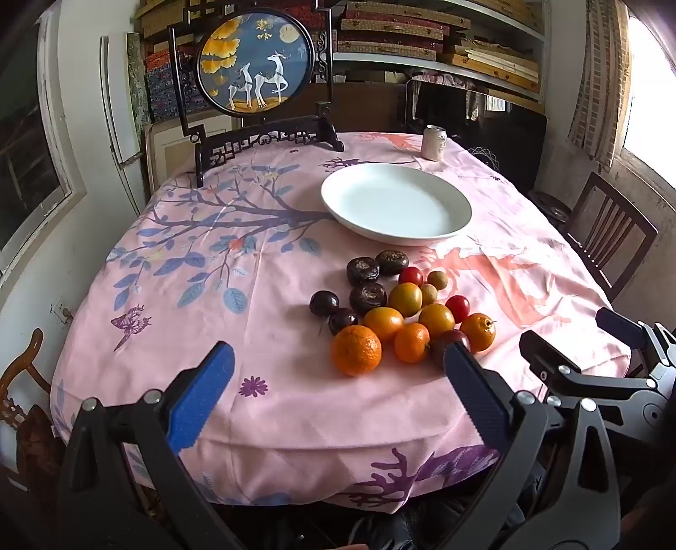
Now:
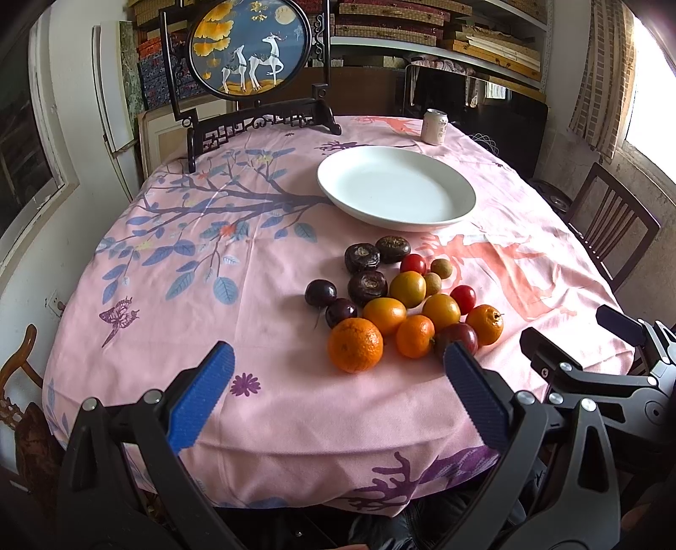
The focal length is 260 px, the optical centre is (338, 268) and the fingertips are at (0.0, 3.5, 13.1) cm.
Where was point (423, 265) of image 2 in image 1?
[420, 277]
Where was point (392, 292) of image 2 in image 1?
[391, 302]
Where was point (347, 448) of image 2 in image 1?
[349, 443]
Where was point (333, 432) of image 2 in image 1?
[336, 429]
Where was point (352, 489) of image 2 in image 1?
[353, 484]
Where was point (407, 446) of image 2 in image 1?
[404, 442]
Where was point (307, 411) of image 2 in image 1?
[312, 410]
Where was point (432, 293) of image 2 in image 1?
[428, 303]
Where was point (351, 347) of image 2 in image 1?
[352, 352]
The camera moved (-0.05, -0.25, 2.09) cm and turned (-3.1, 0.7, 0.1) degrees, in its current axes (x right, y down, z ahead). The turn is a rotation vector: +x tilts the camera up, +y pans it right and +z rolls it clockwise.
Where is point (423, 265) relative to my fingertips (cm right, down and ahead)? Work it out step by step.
Same point in image 1: (420, 277)
Lens distortion: small
Corrected for the turn = (420, 277) rotated by (3.1, -0.7, -0.1) degrees = (416, 263)
Parallax in x = 416 - 423 = -7 px, too small to triangulate
Estimated depth: about 27.6 cm
Right of the camera: about 9.3 cm
Down from the camera: about -0.4 cm
Offset = (right, down, depth) - fingertips = (9.3, -0.4, 27.6) - (0.0, 3.5, 13.1) = (9.3, -3.9, 14.5) cm
Would closing now pinch that exact spot? no
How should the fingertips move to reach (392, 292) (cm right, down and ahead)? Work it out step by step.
Same point in image 1: (391, 302)
Lens distortion: small
Corrected for the turn = (391, 302) rotated by (3.1, -0.7, -0.1) degrees = (387, 288)
Parallax in x = 387 - 392 = -5 px, too small to triangulate
Estimated depth: about 24.9 cm
Right of the camera = (x - centre x) * depth / focal length = (392 - 338) * 24.9 / 260 = 5.2 cm
Down from the camera = (y - centre y) * depth / focal length = (292 - 268) * 24.9 / 260 = 2.3 cm
Offset = (right, down, depth) - fingertips = (5.2, 2.3, 24.9) - (0.0, 3.5, 13.1) = (5.2, -1.2, 11.8) cm
Would closing now pinch that exact spot? no
